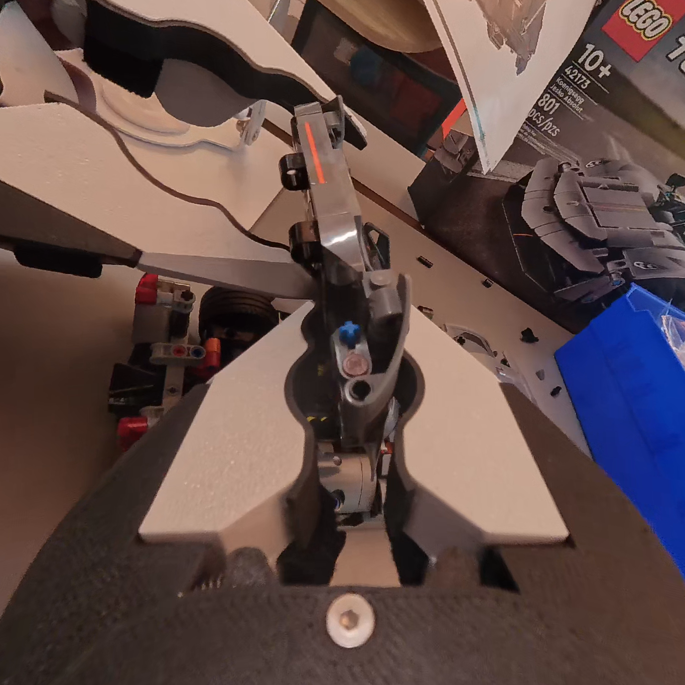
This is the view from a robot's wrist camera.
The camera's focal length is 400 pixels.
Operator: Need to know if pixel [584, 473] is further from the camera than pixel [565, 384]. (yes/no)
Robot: No
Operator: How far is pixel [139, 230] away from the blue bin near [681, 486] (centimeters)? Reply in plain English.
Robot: Around 37.7 centimetres.
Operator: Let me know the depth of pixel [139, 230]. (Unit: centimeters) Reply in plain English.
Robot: About 11.0 centimetres from the camera.
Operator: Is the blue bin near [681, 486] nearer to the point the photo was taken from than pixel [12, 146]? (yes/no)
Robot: No
